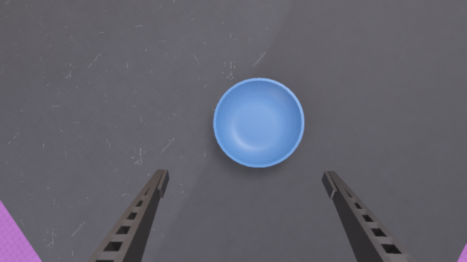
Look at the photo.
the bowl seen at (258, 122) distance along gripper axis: 13.8 centimetres
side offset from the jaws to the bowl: 2.4 centimetres to the right
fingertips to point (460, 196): 28.1 centimetres
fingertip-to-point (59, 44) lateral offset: 27.5 centimetres to the left
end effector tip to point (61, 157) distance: 31.0 centimetres
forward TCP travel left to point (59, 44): 24.7 centimetres
